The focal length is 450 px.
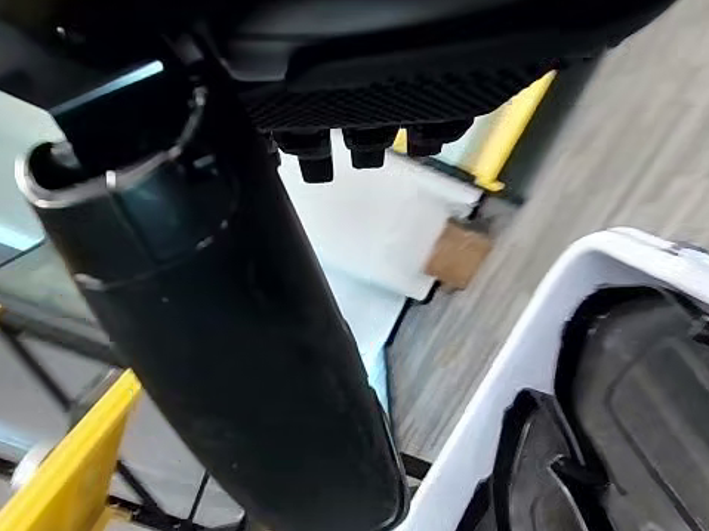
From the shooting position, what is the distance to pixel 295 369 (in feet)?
0.21

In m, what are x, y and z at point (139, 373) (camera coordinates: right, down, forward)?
(-0.031, 0.016, 0.062)

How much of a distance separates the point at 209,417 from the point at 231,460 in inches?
0.40

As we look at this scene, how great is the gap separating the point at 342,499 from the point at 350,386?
24 millimetres

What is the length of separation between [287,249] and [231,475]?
40mm

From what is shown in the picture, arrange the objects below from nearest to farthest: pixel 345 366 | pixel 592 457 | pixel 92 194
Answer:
pixel 92 194 → pixel 345 366 → pixel 592 457

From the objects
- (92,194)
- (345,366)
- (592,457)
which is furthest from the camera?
(592,457)

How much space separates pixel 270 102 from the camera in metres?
0.06

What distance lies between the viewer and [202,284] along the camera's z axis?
0.180 ft

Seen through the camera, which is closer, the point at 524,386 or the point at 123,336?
the point at 123,336

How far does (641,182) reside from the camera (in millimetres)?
1273

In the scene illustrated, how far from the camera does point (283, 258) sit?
0.197 feet

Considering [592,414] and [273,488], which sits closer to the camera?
[273,488]

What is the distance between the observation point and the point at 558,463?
0.36 m

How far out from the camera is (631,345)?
1.150ft

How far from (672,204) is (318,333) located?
1.32 m

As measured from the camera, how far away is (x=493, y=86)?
2.50 inches

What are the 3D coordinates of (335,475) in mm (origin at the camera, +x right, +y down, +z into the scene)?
(-4, 37, 76)

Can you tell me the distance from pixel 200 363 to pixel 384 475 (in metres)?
0.04

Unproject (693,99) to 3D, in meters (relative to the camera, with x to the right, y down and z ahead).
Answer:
(0.836, -0.409, 1.195)

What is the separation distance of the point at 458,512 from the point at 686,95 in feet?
4.17

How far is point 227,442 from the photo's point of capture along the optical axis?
6.8 cm

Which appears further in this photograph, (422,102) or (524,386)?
(524,386)
